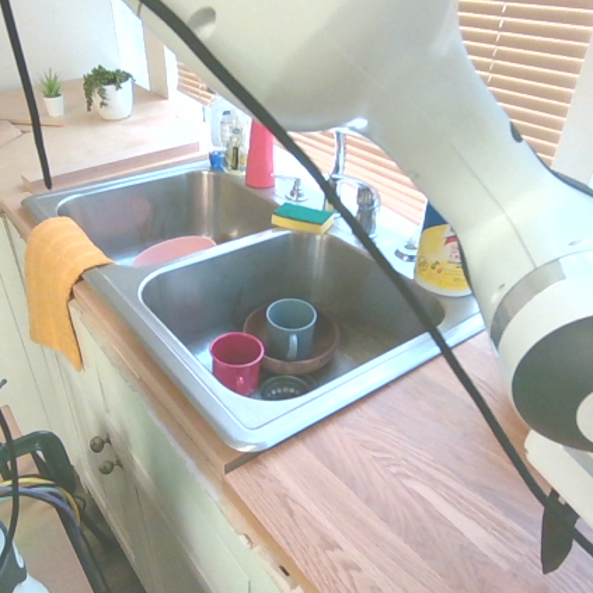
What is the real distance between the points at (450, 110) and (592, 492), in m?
0.282
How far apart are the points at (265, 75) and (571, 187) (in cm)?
23.0
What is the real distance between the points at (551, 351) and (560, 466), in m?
0.207
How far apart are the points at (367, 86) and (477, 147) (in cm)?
12.9
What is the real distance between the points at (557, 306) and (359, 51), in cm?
15.1
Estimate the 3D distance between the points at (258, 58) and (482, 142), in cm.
17.0
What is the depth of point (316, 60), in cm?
18.2
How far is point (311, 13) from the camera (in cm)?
17.0
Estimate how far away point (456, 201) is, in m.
0.325
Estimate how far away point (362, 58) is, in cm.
18.6
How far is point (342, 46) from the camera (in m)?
0.180
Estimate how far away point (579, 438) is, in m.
0.254
